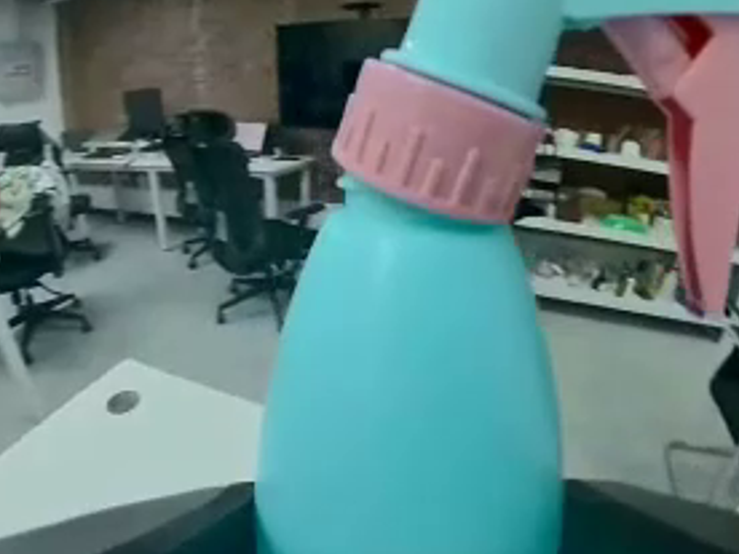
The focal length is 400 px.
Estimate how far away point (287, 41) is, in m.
2.517
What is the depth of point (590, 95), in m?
2.401
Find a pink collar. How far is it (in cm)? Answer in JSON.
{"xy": [440, 140], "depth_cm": 5.6}
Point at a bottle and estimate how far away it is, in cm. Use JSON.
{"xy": [413, 432], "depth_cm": 6.0}
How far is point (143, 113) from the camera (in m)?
3.103
